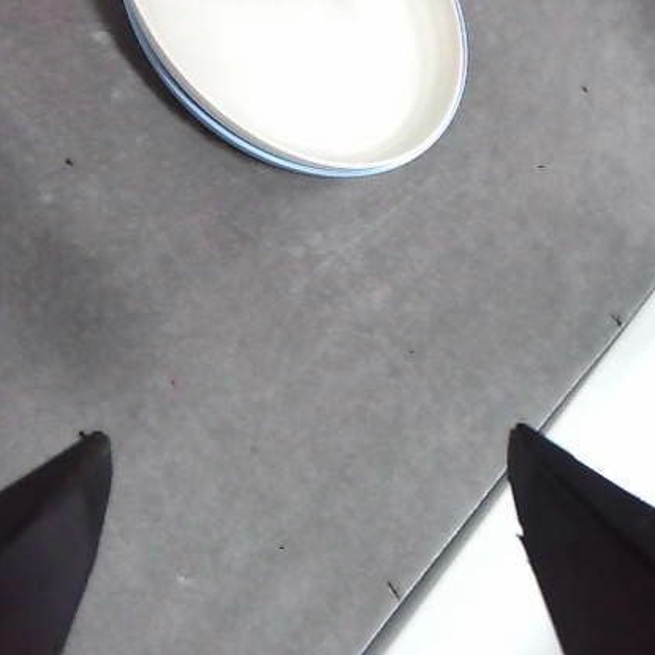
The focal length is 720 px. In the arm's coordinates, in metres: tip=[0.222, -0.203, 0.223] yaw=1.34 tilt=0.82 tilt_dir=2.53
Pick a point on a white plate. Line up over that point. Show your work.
White plate: pixel (293, 15)
Where the gripper would land: (136, 520)
Error right in the image ≈ 0.061 m
Error up in the image ≈ 0.266 m
Image right, in the arm's axes = (cos(yaw), sin(yaw)) = (cos(1.34), sin(1.34)) = (0.229, 0.973)
Image up, in the arm's axes = (-sin(yaw), cos(yaw)) = (-0.973, 0.229)
Move = error right · image right + error up · image up = 0.061 · (0.229, 0.973) + 0.266 · (-0.973, 0.229) = (-0.245, 0.120) m
Target = tip + move = (0.222, -0.203) + (-0.245, 0.120) = (-0.023, -0.083) m
Length of the move = √((-0.245)² + 0.120²) = 0.273 m
Lined up already (within 0.02 m)? 0.273 ≥ 0.02, so no
